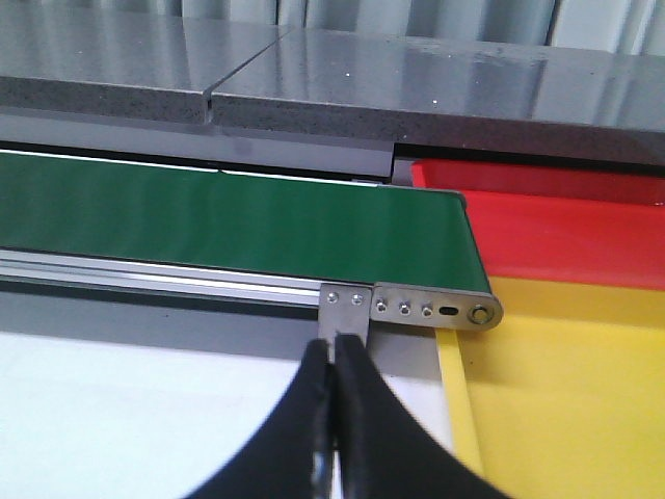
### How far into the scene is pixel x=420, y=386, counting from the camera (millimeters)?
Its depth is about 341 millimeters.

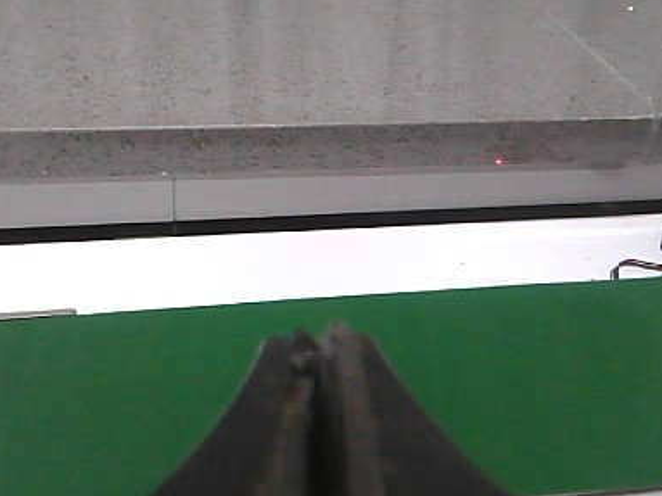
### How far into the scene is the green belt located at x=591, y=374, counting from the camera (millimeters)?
Its depth is about 448 millimeters.

